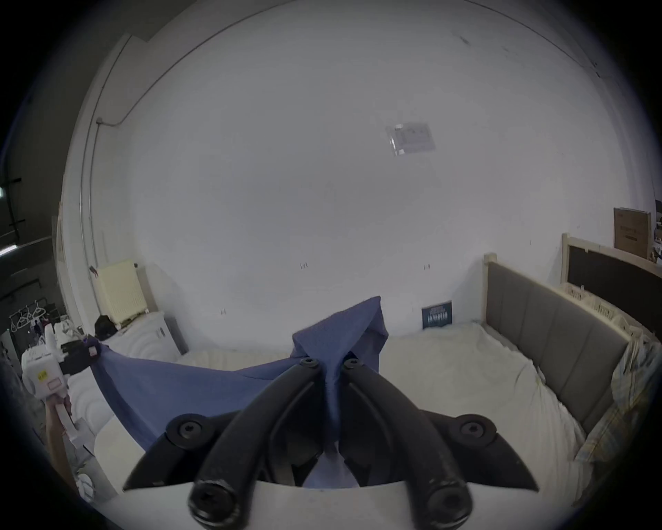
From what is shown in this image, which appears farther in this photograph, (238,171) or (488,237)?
(238,171)

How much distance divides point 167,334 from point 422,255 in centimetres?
183.7

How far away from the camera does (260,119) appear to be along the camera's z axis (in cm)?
84.3

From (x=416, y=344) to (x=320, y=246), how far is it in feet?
2.198

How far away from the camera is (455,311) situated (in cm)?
91.8

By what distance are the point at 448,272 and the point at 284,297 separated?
881 mm

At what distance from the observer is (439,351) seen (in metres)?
0.720

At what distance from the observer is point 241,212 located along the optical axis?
982mm

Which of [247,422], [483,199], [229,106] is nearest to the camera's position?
[247,422]

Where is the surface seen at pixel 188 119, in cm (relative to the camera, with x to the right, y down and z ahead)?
(-101.4, -103.4, 88.1)

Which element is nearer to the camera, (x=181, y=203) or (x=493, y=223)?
(x=493, y=223)

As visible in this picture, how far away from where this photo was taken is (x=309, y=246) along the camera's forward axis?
3.170 feet

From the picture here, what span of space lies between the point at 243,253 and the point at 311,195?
0.501 metres

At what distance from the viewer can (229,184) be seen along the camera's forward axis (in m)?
0.956

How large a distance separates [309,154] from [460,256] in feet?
2.995

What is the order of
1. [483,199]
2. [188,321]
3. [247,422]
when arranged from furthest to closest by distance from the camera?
1. [188,321]
2. [483,199]
3. [247,422]

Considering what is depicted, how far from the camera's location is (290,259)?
3.272 ft

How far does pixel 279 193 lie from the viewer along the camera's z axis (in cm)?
92.9

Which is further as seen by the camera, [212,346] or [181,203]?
[212,346]

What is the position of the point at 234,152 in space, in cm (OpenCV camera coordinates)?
(-54.4, -63.9, 90.8)

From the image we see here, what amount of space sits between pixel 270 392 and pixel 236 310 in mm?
1223

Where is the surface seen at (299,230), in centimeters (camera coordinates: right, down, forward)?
(-15.8, -17.3, 95.6)

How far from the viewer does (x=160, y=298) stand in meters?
1.269
